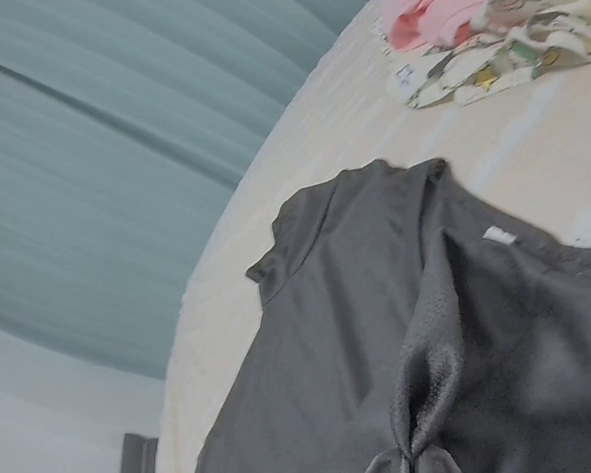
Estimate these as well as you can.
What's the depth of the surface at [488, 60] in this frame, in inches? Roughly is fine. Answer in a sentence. Looking through the camera, the surface at [488, 60] is about 7 in away.
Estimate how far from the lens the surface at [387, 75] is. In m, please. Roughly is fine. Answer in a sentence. The estimated depth of the surface at [387, 75] from the camera is 0.39 m.
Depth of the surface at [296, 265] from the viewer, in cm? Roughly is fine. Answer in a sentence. The surface at [296, 265] sits 33 cm from the camera.
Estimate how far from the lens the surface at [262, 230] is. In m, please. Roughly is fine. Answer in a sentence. The surface at [262, 230] is at a depth of 0.56 m.
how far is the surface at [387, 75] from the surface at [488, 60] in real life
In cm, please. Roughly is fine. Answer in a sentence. A string stretched from the surface at [488, 60] to the surface at [387, 75] would measure 24 cm.
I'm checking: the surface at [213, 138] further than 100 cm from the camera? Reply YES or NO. YES
